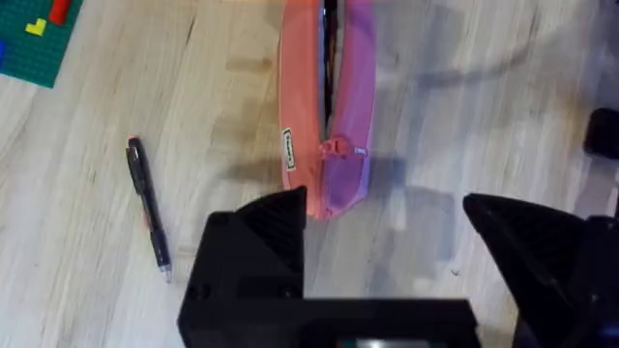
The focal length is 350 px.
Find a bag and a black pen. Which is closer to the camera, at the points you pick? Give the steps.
Bag: at (329, 126), depth ≈ 26.3 cm
Black pen: at (148, 209), depth ≈ 34.1 cm
Compare the depths: 26.3 < 34.1
Closer to the camera: bag
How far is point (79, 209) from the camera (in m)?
0.348
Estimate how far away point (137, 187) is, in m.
0.341
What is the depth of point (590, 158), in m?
0.345
